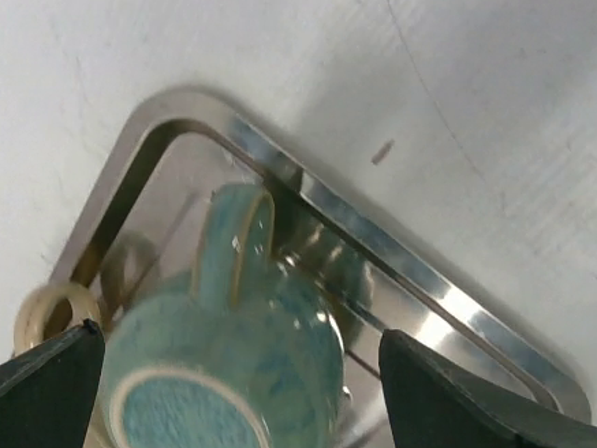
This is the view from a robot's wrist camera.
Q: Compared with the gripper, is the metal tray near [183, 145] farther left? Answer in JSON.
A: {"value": true}
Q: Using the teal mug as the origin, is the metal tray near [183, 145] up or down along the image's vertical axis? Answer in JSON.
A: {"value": "up"}
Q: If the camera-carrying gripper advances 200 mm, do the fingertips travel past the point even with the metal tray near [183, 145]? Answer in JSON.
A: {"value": true}
